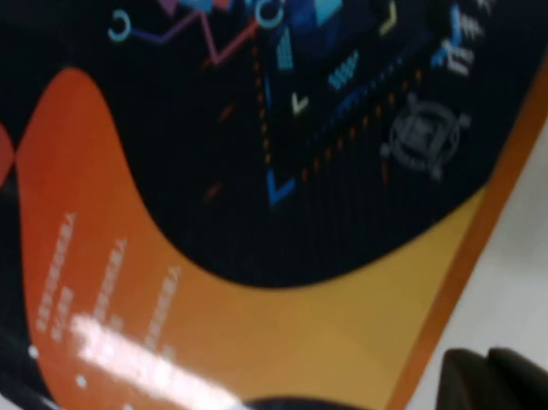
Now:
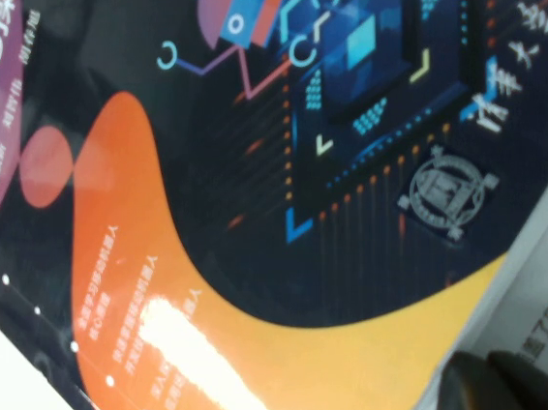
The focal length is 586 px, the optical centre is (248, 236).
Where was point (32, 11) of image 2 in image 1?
out of view
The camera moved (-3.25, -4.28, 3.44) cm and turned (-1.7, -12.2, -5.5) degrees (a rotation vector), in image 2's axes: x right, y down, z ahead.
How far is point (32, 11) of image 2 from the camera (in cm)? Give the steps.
Match in image 1: out of view, so can't triangulate
Depth ≈ 14.6 cm
